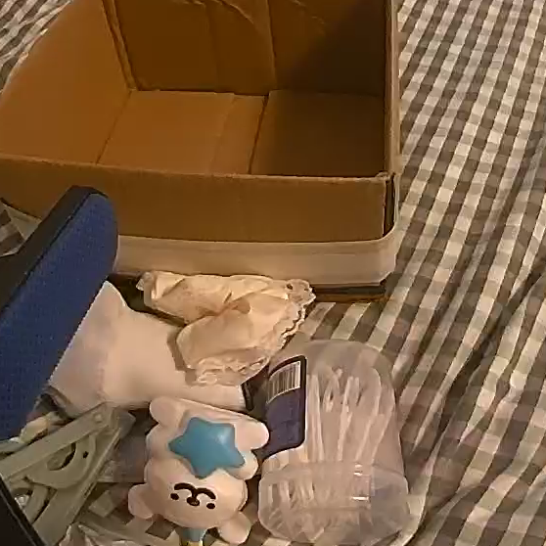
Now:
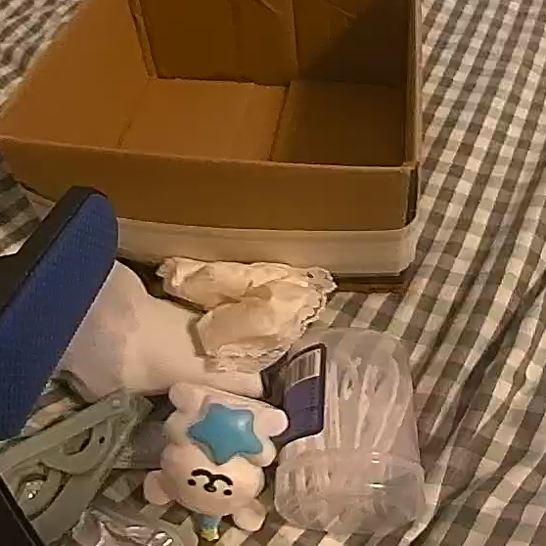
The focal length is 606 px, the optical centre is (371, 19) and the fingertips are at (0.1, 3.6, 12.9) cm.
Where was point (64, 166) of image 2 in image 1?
[43, 181]
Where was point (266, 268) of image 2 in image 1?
[245, 281]
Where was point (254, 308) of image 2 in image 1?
[234, 321]
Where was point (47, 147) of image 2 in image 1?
[26, 162]
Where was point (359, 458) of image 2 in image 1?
[342, 470]
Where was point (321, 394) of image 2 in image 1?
[302, 407]
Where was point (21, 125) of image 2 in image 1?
out of view
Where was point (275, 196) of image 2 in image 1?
[253, 208]
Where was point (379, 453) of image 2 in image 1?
[362, 465]
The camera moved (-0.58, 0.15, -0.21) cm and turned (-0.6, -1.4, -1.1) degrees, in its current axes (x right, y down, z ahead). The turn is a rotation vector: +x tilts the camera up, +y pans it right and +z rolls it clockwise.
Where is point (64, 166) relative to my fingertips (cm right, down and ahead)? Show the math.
In image 1: (43, 181)
Lens distortion: too large to triangulate
Depth ≈ 26.5 cm
Right of the camera ≈ -15.2 cm
Down from the camera ≈ 7.3 cm
From the fingertips = (right, down, depth) − fingertips = (-15.2, 7.3, 26.5) − (0.1, 3.6, 12.9) = (-15.3, 3.7, 13.6) cm
Would closing now pinch that exact spot? no
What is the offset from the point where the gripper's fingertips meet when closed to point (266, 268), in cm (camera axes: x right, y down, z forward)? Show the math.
In image 1: (245, 281)
Lens distortion: too large to triangulate
Depth ≈ 27.3 cm
Right of the camera ≈ -5.1 cm
Down from the camera ≈ 12.1 cm
From the fingertips = (right, down, depth) − fingertips = (-5.1, 12.1, 27.3) − (0.1, 3.6, 12.9) = (-5.2, 8.5, 14.4) cm
Would closing now pinch that exact spot? no
